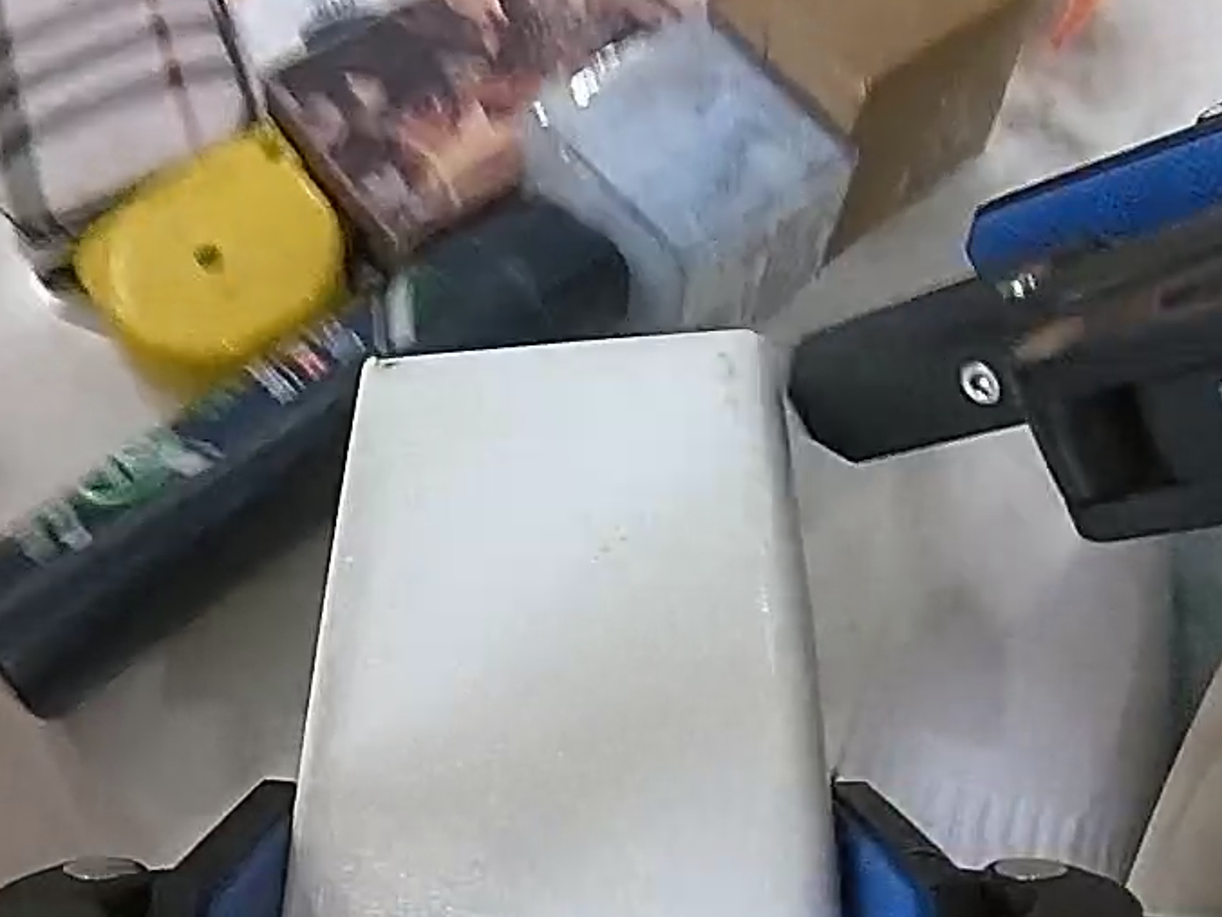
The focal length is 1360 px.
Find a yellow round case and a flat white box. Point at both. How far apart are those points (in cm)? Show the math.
Yellow round case: pixel (210, 261), depth ~ 26.5 cm
Flat white box: pixel (572, 713), depth ~ 13.3 cm
Difference across the image ~ 10.0 cm
Depth difference = 26.5 - 13.3 = 13.2 cm
Total distance = sqrt(difference across the image**2 + depth difference**2) = sqrt(10.0**2 + 13.2**2) = 16.6 cm
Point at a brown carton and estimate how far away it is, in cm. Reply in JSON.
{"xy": [897, 44], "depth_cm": 24.5}
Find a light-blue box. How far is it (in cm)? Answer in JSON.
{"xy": [698, 170], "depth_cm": 24.6}
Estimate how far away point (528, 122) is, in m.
0.255
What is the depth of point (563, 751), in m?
0.130
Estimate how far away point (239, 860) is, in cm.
11.5
